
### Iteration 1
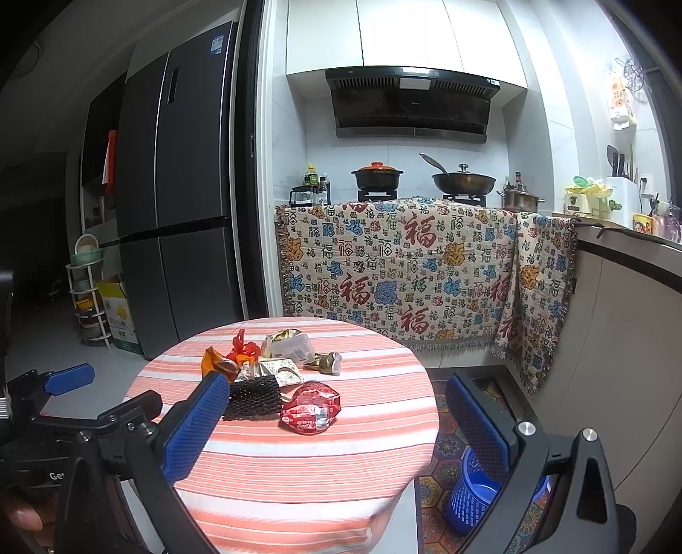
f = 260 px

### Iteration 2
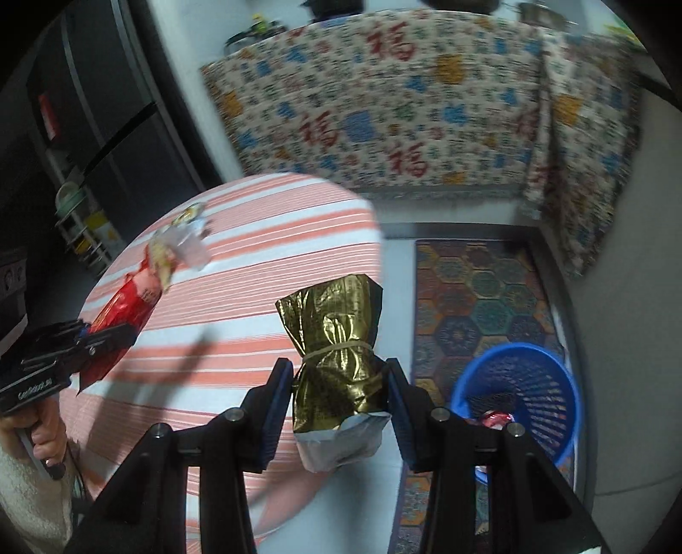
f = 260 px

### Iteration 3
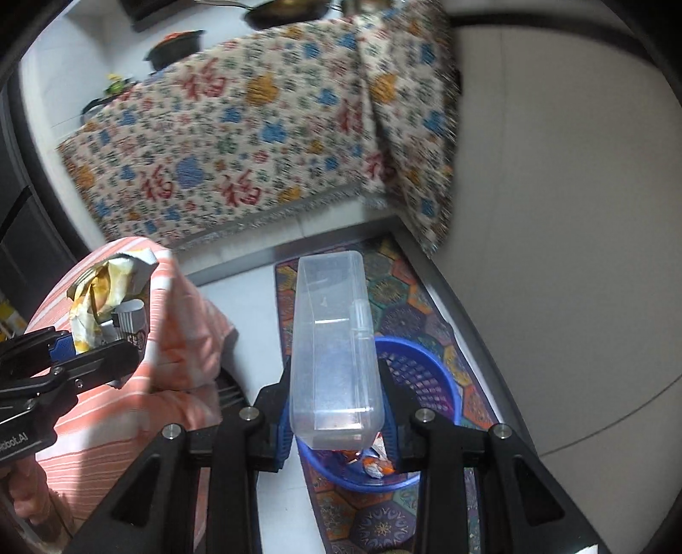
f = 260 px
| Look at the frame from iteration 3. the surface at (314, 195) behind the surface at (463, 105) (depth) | 43.9 centimetres. |
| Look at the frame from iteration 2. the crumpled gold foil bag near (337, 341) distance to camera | 11.6 centimetres. |
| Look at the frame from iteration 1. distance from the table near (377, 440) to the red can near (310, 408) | 12.4 centimetres. |
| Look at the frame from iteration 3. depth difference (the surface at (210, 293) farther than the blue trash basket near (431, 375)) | 54.5 centimetres. |
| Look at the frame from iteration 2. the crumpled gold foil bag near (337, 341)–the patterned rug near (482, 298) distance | 76.5 centimetres. |
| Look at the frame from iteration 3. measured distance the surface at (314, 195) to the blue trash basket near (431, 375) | 62.4 centimetres. |
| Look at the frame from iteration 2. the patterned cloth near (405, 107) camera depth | 54.0 centimetres. |
